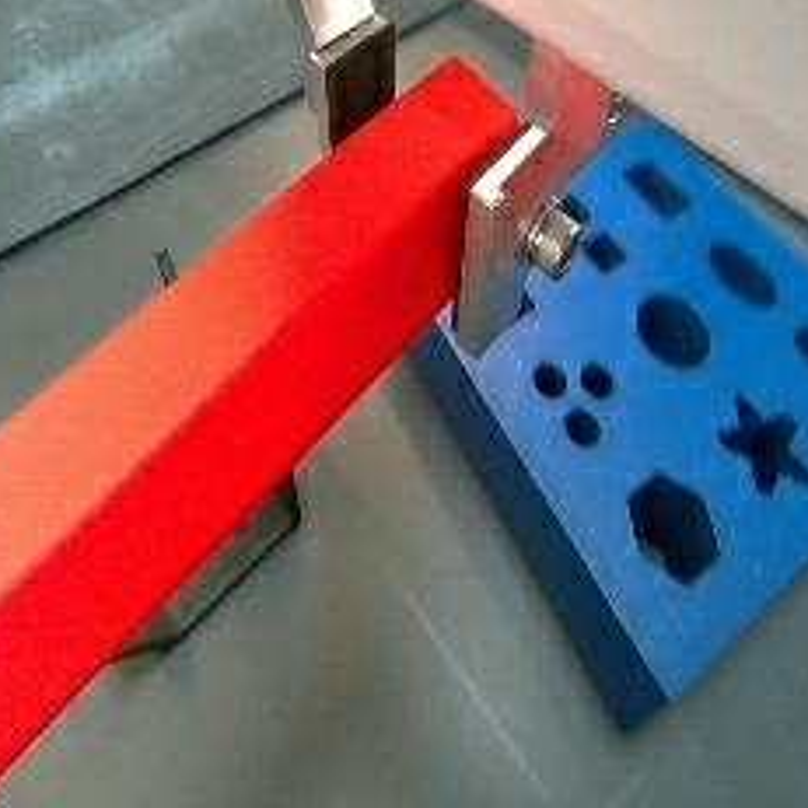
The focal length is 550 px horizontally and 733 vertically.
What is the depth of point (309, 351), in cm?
11.5
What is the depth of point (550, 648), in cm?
28.3
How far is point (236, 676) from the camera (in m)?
0.274
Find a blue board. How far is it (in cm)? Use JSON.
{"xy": [662, 431], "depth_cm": 28.7}
